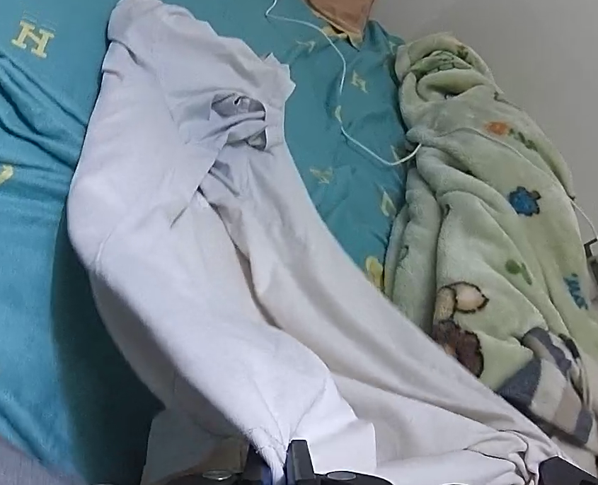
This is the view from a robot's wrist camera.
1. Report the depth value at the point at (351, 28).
Roughly 118.3 cm
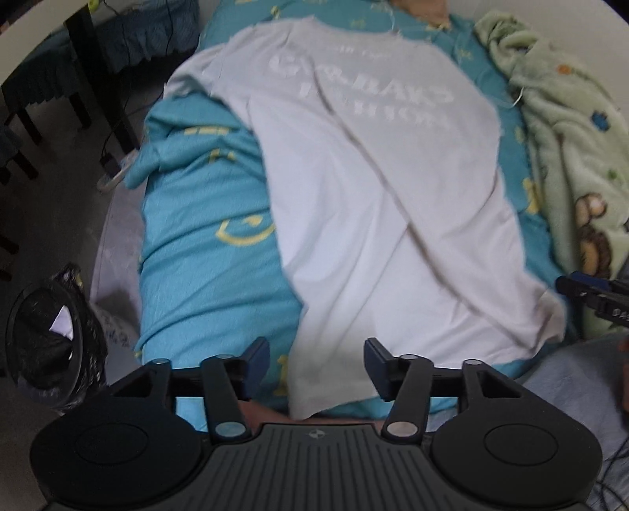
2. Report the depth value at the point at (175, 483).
Roughly 4.1 cm
